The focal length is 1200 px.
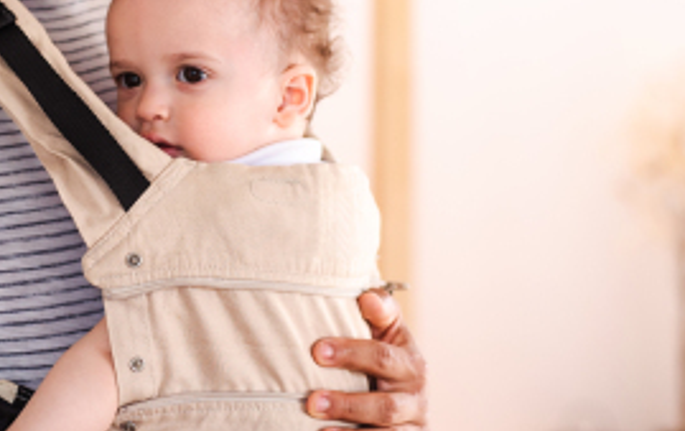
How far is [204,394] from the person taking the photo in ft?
3.00

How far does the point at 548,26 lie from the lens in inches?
152

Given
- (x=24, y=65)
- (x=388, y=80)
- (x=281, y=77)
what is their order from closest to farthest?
(x=24, y=65), (x=281, y=77), (x=388, y=80)

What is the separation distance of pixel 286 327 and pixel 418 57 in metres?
2.98

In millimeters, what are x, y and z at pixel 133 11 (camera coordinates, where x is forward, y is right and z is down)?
(1060, -187, -182)

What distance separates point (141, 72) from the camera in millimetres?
1060

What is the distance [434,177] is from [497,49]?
45cm

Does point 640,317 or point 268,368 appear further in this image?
point 640,317

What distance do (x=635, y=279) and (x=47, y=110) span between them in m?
3.25

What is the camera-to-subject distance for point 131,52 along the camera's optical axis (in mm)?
1054

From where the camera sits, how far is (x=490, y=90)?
12.7ft

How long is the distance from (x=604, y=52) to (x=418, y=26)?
1.98 ft

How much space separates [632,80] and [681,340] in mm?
835

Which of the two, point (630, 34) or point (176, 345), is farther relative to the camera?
point (630, 34)

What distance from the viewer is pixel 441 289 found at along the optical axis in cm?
390

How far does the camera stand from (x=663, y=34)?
393cm

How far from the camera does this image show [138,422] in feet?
2.99

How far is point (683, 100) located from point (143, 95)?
114 inches

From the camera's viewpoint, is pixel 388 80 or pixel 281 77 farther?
pixel 388 80

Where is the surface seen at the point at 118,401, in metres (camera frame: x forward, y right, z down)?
(0.90, -0.17, 0.14)

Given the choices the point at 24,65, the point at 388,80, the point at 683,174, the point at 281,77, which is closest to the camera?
the point at 24,65

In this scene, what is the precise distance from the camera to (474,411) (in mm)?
3909

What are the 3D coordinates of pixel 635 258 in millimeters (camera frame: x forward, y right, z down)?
(3910, 930, 136)
